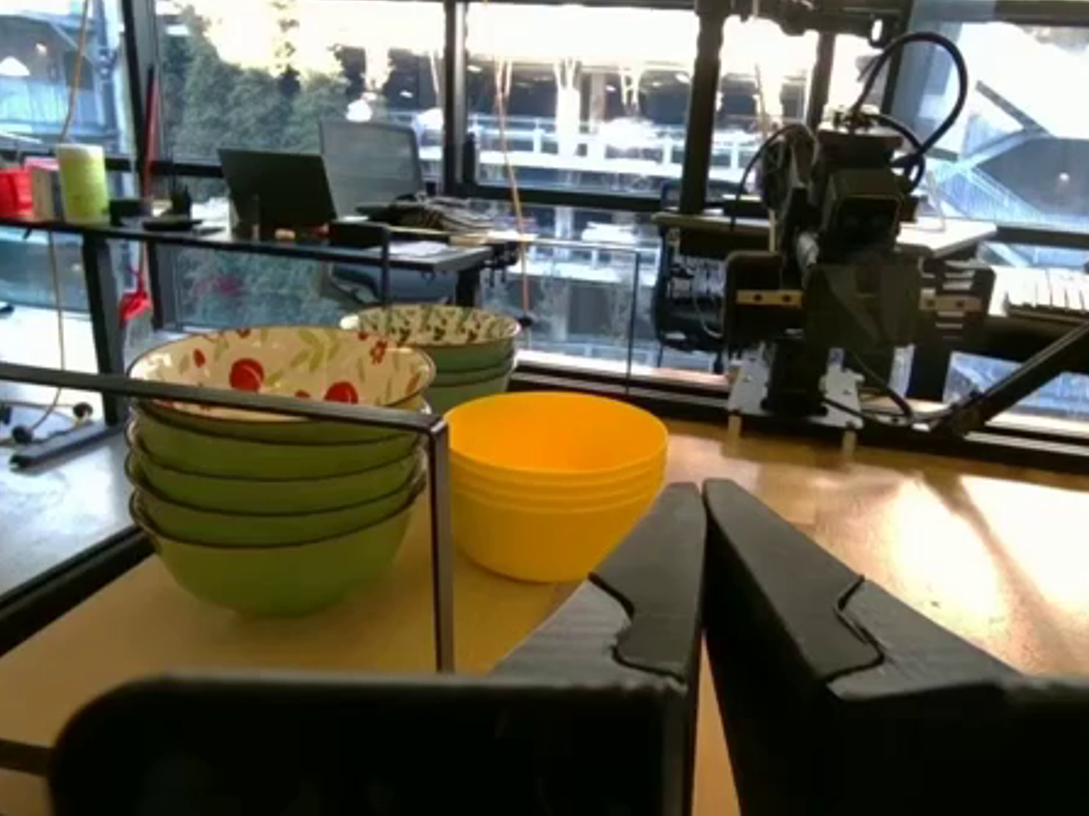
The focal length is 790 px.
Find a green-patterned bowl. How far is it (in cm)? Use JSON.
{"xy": [208, 454], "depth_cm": 29.2}
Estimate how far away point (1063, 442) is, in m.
0.744
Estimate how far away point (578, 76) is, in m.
3.075
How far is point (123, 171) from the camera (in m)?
3.492
